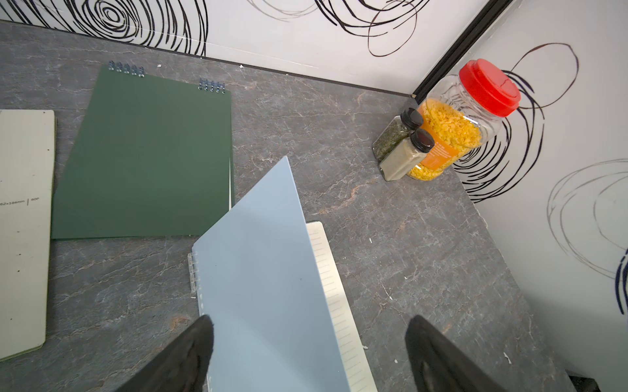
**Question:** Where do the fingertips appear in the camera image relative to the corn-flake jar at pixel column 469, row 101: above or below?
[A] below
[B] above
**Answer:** A

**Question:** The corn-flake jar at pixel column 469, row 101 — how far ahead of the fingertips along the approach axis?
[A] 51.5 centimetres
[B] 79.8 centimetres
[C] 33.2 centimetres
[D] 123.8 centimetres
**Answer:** C

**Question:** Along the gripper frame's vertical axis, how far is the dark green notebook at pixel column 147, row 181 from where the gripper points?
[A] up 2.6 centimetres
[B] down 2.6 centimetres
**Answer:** B

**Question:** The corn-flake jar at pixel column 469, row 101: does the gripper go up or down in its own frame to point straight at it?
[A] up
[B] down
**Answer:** A

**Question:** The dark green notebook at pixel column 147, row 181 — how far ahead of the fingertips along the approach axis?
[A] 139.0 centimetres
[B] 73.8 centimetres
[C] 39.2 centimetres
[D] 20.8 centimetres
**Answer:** D

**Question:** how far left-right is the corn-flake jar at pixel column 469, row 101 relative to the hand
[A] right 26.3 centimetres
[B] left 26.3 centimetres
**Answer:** A

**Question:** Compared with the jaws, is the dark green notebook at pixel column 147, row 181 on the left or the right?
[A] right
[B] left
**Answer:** B

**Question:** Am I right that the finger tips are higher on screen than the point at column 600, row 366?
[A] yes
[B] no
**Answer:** A

